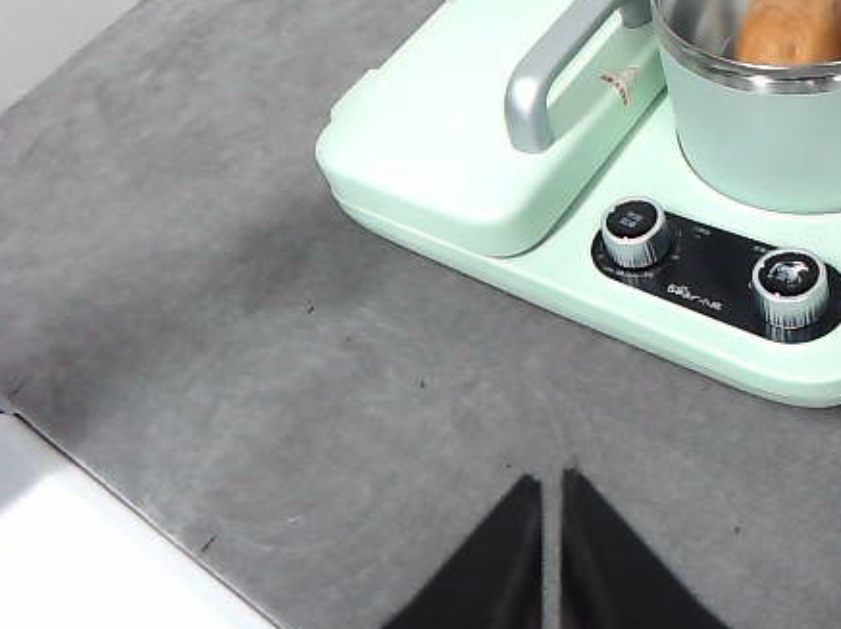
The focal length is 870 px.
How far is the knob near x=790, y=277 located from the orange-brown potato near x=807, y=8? 4.9 inches
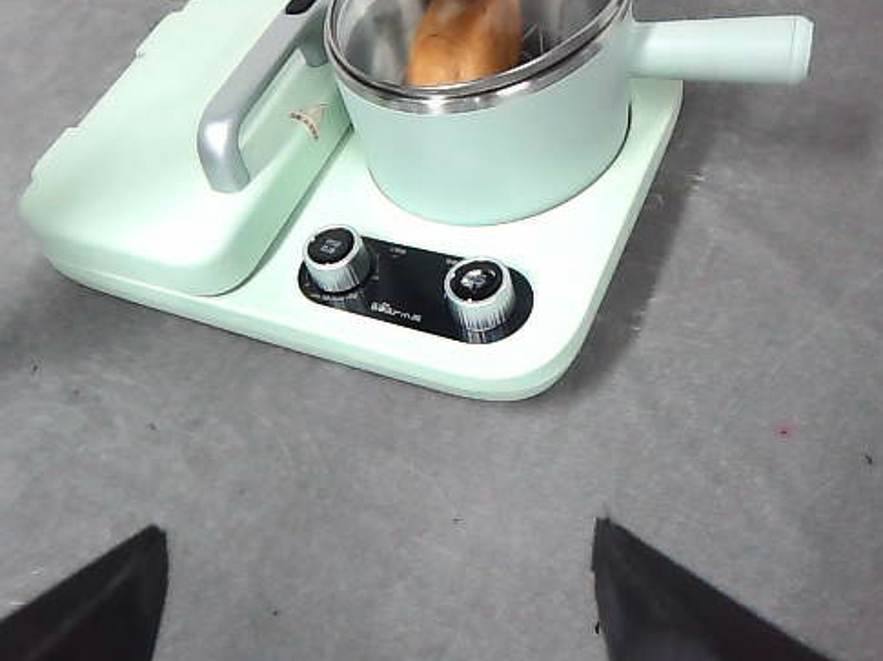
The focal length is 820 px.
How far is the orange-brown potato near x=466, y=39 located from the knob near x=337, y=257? 5.0 inches
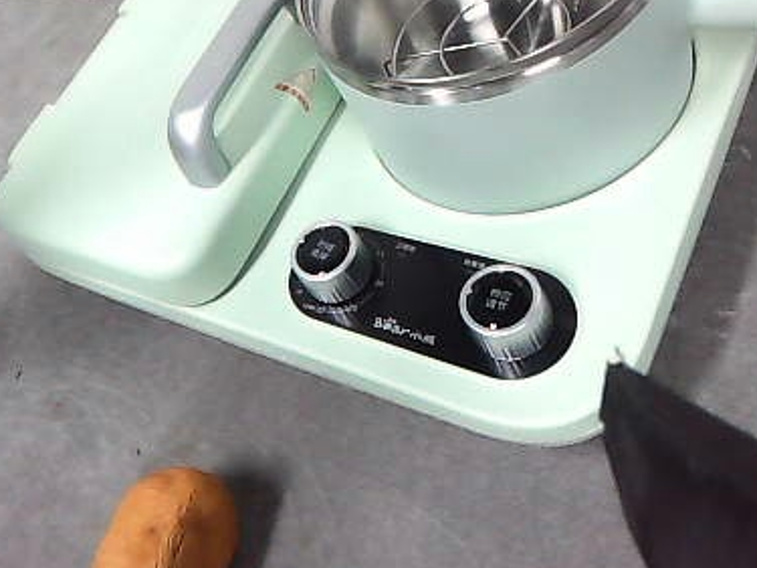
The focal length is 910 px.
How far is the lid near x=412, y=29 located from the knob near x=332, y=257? 4.2 inches
